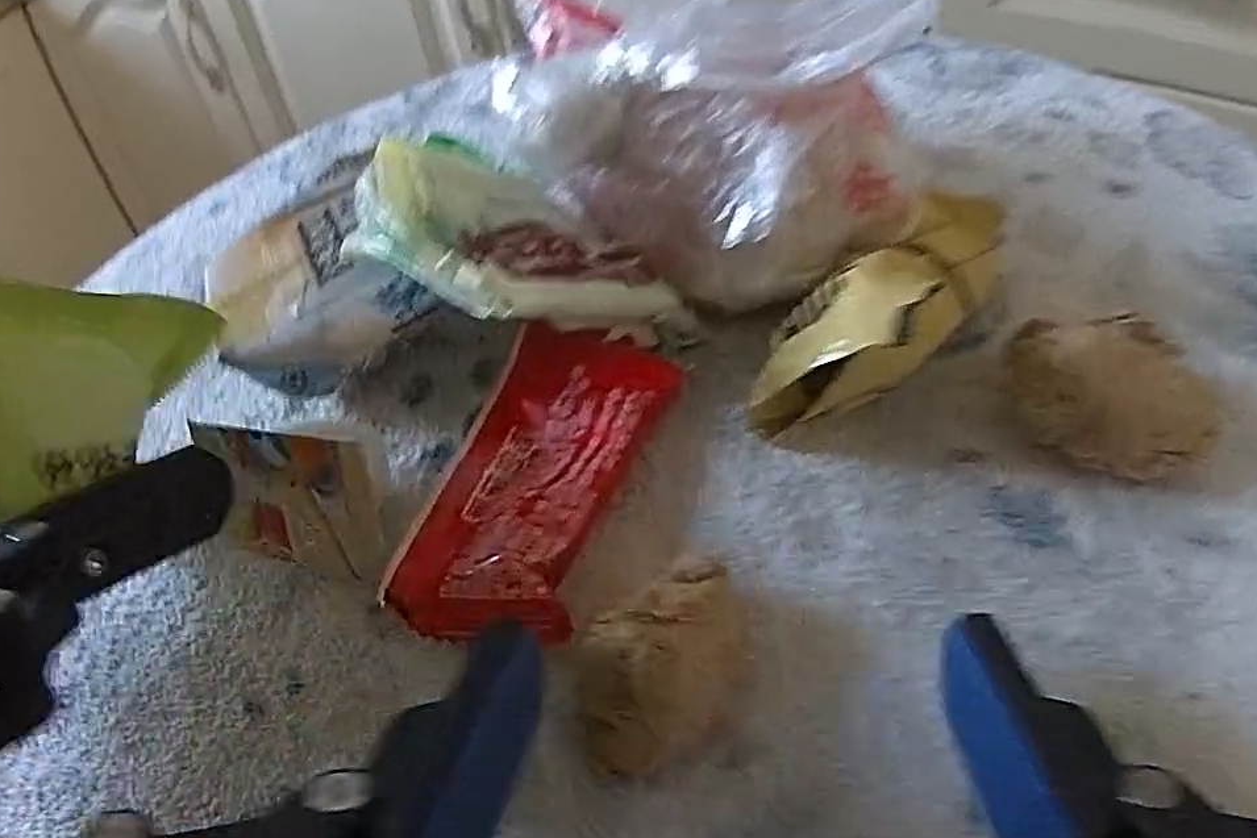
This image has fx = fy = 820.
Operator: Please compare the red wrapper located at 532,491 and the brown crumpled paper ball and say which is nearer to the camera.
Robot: brown crumpled paper ball
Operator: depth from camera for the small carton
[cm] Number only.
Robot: 14
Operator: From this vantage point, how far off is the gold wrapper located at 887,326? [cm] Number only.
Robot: 13
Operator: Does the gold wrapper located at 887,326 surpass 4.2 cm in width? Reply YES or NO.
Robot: NO
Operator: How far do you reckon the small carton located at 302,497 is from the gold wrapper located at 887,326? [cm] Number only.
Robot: 11
